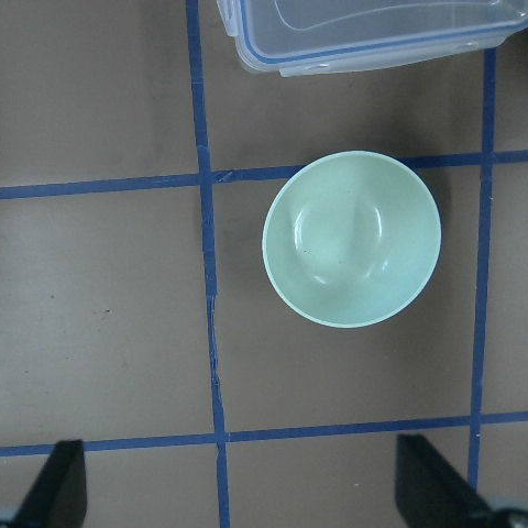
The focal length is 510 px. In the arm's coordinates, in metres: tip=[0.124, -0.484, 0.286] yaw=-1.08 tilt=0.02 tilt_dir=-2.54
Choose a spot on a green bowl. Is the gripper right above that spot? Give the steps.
Green bowl: pixel (352, 231)
Going straight down, the gripper lands at: (212, 286)
Error right in the picture ~ 0.122 m
Error up in the picture ~ 0.045 m
Picture right, in the arm's axes = (cos(yaw), sin(yaw)) = (cos(-1.08), sin(-1.08)) = (0.471, -0.882)
Picture up, in the arm's axes = (-sin(yaw), cos(yaw)) = (0.882, 0.471)
Move = error right * picture right + error up * picture up = 0.122 * (0.471, -0.882) + 0.045 * (0.882, 0.471) = (0.097, -0.086) m
Target = tip + move = (0.124, -0.484) + (0.097, -0.086) = (0.221, -0.570) m
Distance to move = sqrt(0.097**2 + (-0.086)**2) = 0.130 m
Lined up (within 0.02 m)? 0.130 >= 0.02, so no
